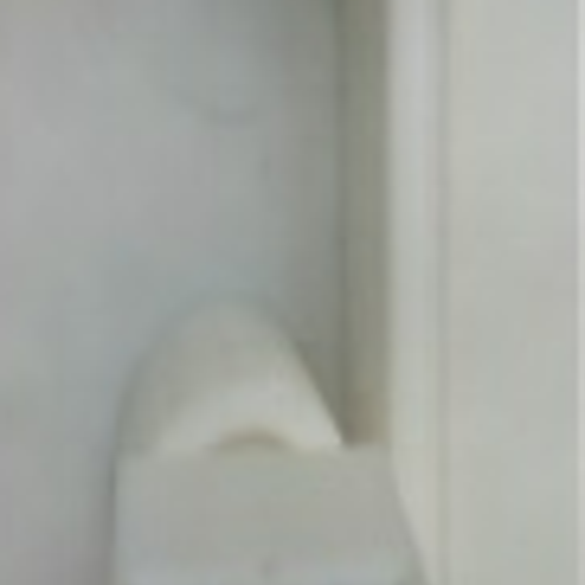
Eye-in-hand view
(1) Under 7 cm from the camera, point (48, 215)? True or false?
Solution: False
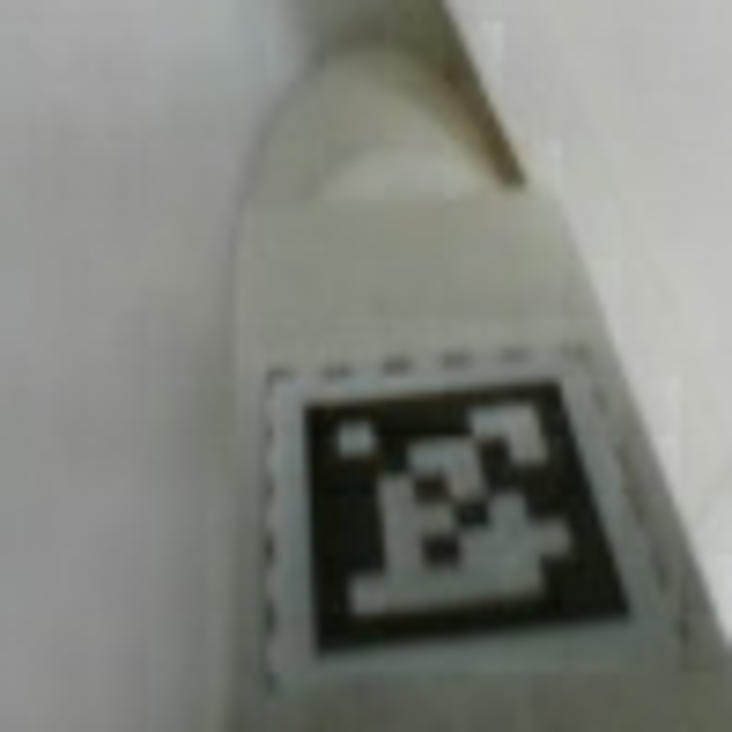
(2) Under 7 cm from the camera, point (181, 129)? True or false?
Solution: False
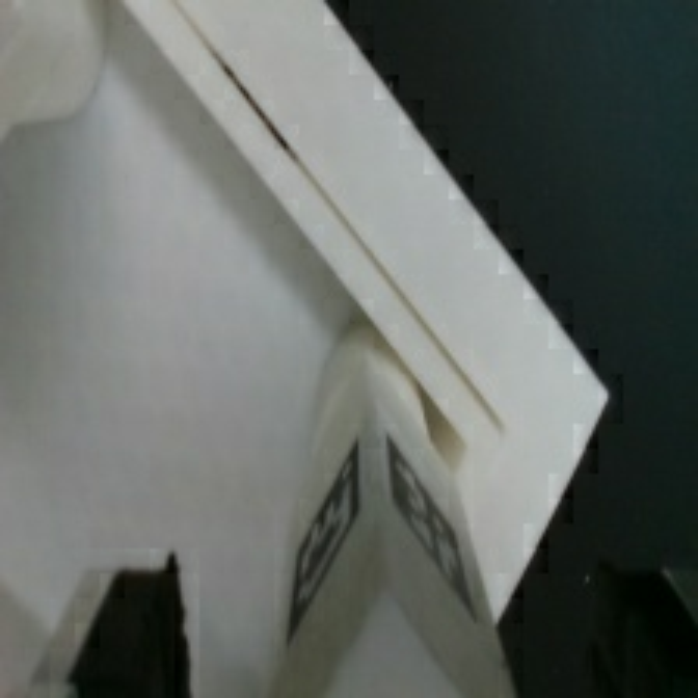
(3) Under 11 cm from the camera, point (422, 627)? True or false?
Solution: True
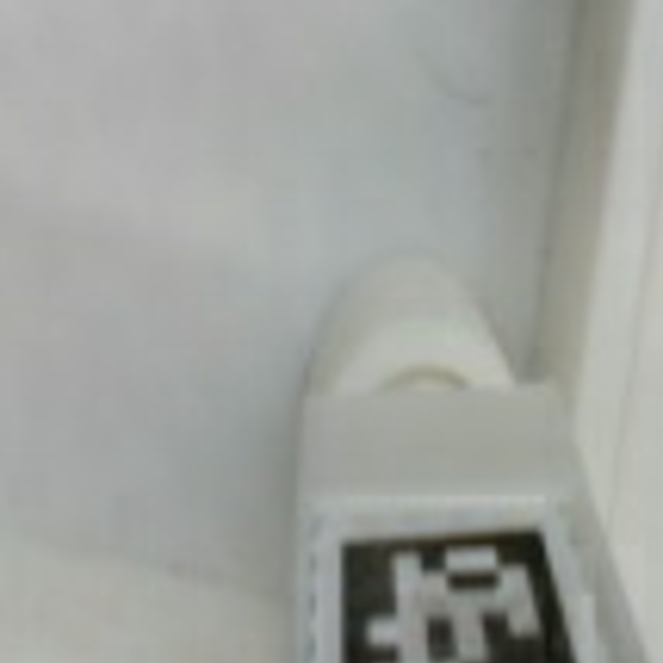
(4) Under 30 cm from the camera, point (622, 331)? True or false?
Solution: True
